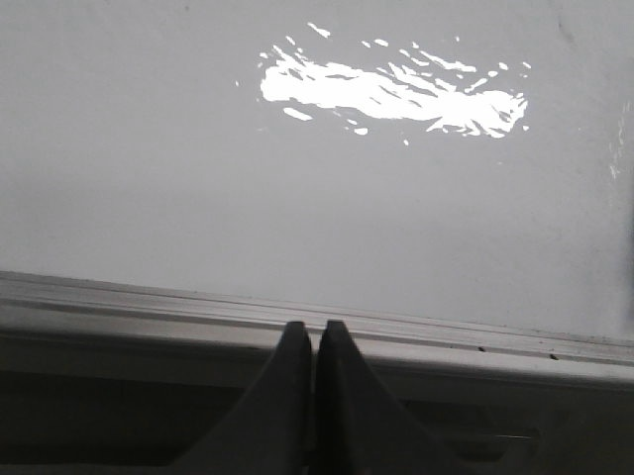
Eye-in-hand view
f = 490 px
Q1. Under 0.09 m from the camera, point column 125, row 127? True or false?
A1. false

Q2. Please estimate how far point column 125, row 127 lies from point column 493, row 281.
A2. Best guess: 0.161 m.

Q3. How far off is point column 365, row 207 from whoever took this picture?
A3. The camera is 0.200 m from point column 365, row 207.

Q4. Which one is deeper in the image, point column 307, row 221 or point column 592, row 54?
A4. The more distant is point column 592, row 54.

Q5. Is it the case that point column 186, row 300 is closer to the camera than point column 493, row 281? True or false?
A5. true

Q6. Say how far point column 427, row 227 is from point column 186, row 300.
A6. The distance is about 0.101 m.

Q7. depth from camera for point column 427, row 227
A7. 0.205 m, roughly.

